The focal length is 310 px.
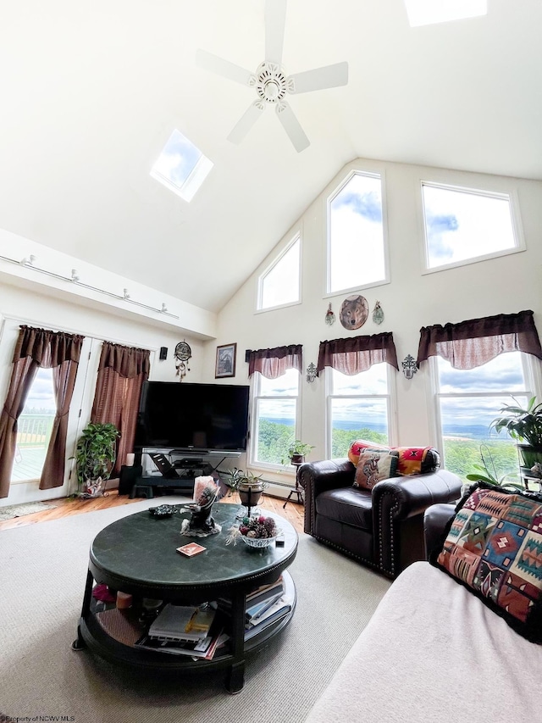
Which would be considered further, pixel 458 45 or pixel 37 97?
pixel 37 97

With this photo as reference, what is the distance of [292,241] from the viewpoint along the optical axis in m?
5.15

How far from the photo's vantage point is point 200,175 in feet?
12.8

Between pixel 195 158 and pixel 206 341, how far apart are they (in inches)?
120

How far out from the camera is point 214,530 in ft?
5.99

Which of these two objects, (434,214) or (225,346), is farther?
(225,346)

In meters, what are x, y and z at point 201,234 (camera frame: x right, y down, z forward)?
(-1.00, -1.84, 4.45)

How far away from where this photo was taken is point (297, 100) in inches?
139

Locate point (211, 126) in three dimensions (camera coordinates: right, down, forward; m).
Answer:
(-0.67, -2.65, 3.46)

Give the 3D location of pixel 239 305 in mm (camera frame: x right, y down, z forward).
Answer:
(-576, -1013, 5562)

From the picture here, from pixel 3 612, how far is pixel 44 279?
3.24 metres

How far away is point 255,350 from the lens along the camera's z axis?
16.7 feet

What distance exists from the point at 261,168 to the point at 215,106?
2.92ft

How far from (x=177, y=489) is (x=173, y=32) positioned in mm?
4802

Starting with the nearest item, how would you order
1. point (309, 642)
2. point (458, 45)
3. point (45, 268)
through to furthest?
1. point (309, 642)
2. point (458, 45)
3. point (45, 268)

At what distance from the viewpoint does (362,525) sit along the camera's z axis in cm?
238

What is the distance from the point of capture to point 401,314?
3678 mm

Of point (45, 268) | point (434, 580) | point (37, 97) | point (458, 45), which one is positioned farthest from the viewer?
point (45, 268)

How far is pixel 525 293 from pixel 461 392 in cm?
110

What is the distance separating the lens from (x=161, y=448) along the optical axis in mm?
4328

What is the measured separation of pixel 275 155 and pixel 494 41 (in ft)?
7.97

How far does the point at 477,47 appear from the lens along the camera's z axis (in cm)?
212

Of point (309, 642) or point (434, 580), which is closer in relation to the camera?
point (434, 580)
